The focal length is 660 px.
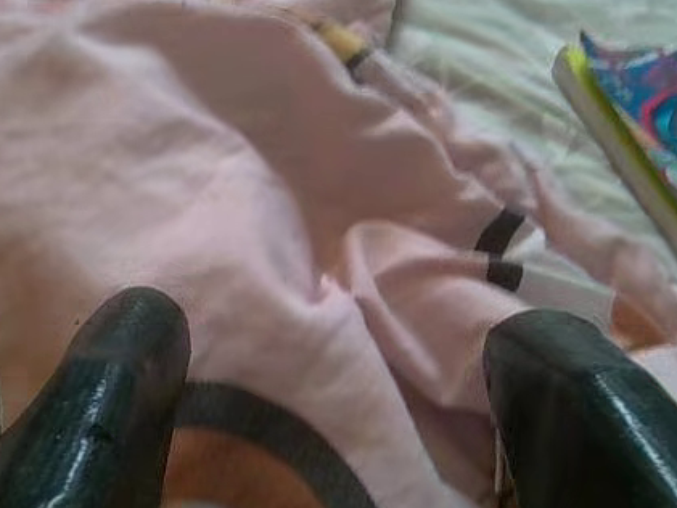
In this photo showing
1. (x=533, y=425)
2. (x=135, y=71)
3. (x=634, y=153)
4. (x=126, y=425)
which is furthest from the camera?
(x=634, y=153)

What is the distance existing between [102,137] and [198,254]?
4.8 centimetres

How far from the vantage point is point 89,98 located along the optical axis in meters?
0.182

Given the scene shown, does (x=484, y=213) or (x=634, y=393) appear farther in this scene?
(x=484, y=213)

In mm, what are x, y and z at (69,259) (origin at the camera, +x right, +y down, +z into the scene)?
(-63, 1, 147)

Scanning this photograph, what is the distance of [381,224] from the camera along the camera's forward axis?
219mm

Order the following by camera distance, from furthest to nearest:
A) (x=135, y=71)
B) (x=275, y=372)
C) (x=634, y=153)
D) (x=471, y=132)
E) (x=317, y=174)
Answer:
(x=634, y=153) → (x=471, y=132) → (x=317, y=174) → (x=135, y=71) → (x=275, y=372)

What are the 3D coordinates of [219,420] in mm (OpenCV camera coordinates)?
(-26, 36, 136)

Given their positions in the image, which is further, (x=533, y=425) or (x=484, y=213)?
(x=484, y=213)

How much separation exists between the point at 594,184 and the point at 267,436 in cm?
23.2

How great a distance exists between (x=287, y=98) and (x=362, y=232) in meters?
0.052

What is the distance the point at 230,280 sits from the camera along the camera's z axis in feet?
0.499

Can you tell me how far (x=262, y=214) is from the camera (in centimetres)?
18.6

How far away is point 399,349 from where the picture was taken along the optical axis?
19.3cm

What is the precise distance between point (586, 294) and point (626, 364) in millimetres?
148

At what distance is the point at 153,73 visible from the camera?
0.199m

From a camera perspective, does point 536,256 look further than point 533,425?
Yes

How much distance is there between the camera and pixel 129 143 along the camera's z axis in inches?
6.91

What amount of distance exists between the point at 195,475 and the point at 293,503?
0.022 m

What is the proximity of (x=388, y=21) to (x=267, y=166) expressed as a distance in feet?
0.561

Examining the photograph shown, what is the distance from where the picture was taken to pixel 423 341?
0.640ft

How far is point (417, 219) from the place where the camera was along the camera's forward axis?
22.2 centimetres

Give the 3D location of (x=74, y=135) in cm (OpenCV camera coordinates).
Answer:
(-7.2, -3.2, 17.2)
